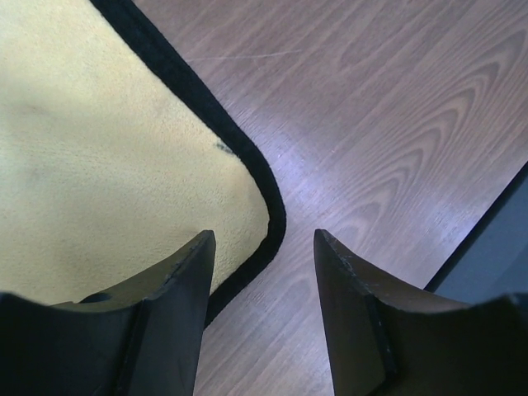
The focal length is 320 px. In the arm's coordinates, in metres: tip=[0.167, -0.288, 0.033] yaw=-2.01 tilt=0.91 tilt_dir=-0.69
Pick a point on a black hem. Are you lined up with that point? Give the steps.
Black hem: at (130, 24)
Where the gripper would land if lowered straight down: (249, 228)
Offset right in the picture ≈ -0.058 m
Offset up in the picture ≈ 0.099 m
Picture right, in the arm's axes = (cos(yaw), sin(yaw)) = (cos(-2.01), sin(-2.01)) = (-0.425, -0.905)
Picture up, in the arm's axes = (-sin(yaw), cos(yaw)) = (0.905, -0.425)
Move = offset right × picture right + offset up × picture up = -0.058 × (-0.425, -0.905) + 0.099 × (0.905, -0.425) = (0.114, 0.010) m
Target = tip + move = (0.167, -0.288) + (0.114, 0.010) = (0.281, -0.278) m
Distance to move = √(0.114² + 0.010²) = 0.114 m
Lined up (within 0.02 m)? 0.114 ≥ 0.02, so no
